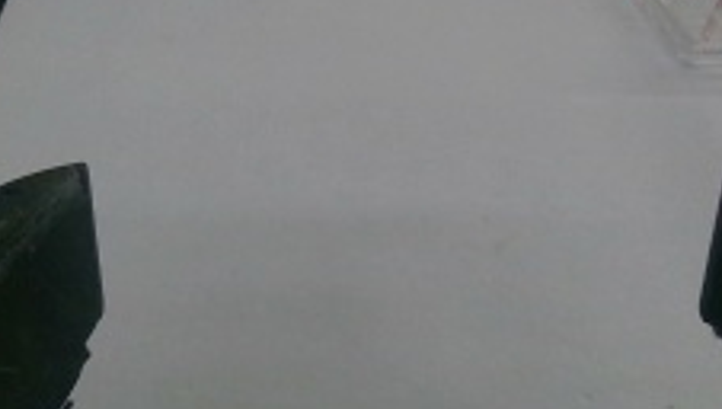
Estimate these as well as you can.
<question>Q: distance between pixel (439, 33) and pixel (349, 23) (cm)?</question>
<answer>The estimated distance from pixel (349, 23) to pixel (439, 33) is 3.2 cm.</answer>
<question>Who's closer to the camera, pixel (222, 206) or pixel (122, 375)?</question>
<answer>Depth-wise, of pixel (222, 206) and pixel (122, 375), the nearer is pixel (122, 375).</answer>
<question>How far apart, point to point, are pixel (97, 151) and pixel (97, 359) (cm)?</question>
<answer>The straight-line distance between pixel (97, 151) and pixel (97, 359) is 6.8 cm.</answer>
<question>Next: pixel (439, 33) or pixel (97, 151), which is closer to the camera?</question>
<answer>Out of pixel (439, 33) and pixel (97, 151), closest to the camera is pixel (97, 151).</answer>
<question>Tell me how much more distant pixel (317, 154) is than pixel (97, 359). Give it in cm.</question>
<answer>Taking pixel (97, 359) as the reference, pixel (317, 154) is farther away by 4.8 cm.</answer>
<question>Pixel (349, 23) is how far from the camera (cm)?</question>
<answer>The z-distance from the camera to pixel (349, 23) is 25.0 cm.</answer>
